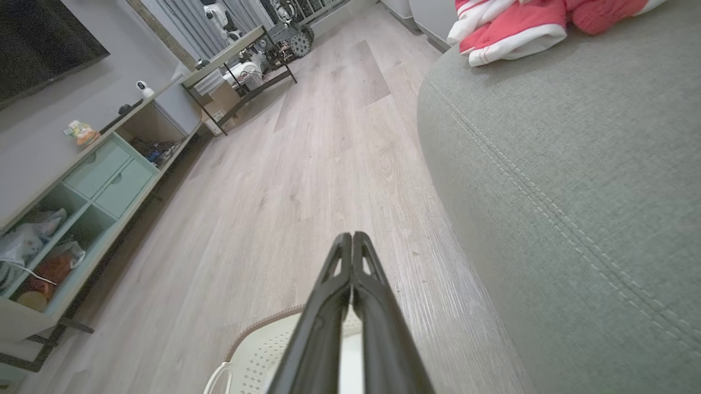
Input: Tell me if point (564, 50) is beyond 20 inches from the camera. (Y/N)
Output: N
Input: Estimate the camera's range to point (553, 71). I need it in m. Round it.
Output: 0.26 meters
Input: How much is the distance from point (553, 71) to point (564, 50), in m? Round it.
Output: 0.03 meters
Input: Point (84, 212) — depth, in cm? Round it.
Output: 136 centimeters
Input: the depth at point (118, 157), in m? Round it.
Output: 1.53 meters
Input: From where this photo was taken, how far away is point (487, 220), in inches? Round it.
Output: 10 inches
